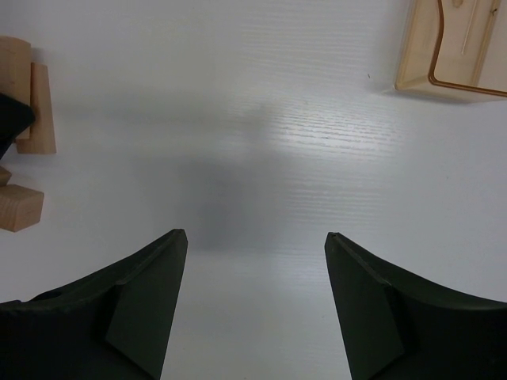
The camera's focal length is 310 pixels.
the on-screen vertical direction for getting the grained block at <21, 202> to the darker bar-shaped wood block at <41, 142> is up
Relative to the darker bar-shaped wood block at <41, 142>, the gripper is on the right.
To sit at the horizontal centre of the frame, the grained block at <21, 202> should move right.
